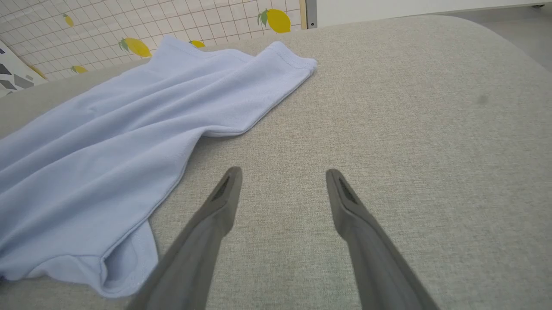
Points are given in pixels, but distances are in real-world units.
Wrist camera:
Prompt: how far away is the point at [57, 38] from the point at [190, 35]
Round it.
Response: I'd say 0.57 metres.

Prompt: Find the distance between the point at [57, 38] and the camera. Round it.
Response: 0.83 metres or so.

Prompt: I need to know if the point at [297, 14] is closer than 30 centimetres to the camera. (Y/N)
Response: N

